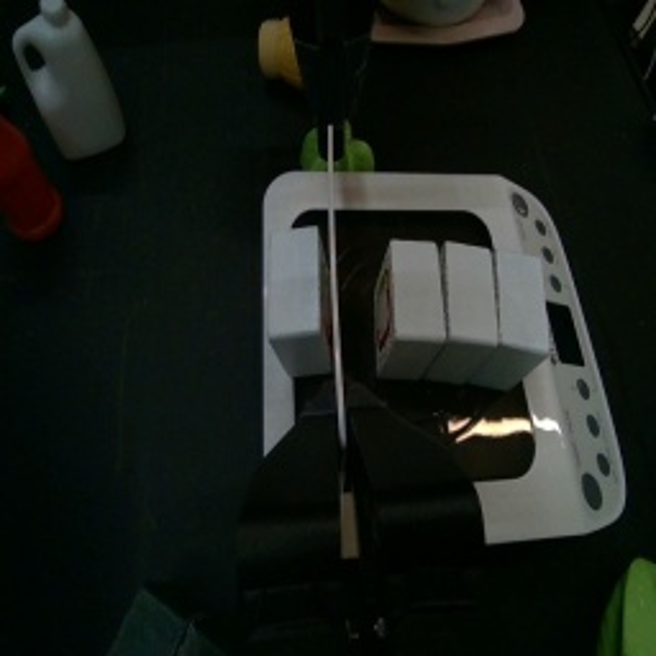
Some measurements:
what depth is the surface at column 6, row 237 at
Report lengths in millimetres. That's 233 millimetres.
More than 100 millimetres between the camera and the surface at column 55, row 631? yes
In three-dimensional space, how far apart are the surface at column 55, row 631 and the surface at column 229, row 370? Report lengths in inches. Looks like 4.5 inches.
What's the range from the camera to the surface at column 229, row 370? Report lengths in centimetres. It's about 21.7 centimetres away.
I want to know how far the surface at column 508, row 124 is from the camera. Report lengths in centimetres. The camera is 29.6 centimetres from the surface at column 508, row 124.
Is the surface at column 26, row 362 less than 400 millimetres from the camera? yes
